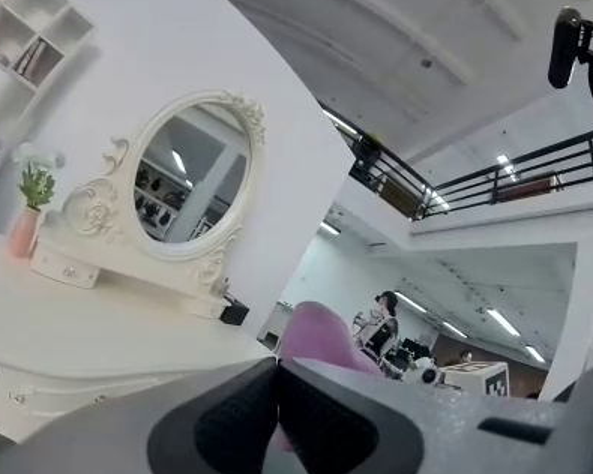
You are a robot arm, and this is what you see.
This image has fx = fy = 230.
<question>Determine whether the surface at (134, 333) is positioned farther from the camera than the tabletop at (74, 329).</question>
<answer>yes</answer>
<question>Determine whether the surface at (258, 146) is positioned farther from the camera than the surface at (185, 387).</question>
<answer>yes</answer>
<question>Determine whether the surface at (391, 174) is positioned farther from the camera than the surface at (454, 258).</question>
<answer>yes</answer>
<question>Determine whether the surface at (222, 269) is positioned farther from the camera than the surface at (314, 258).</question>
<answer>no</answer>
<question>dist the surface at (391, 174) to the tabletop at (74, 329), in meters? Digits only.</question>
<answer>4.072</answer>
